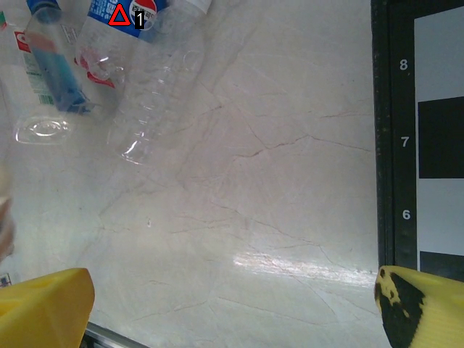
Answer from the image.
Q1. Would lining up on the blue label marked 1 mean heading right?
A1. No.

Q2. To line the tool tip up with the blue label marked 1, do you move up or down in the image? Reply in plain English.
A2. It has to go up to point at the blue label marked 1.

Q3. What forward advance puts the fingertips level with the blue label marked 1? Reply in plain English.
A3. 0.199 metres forward.

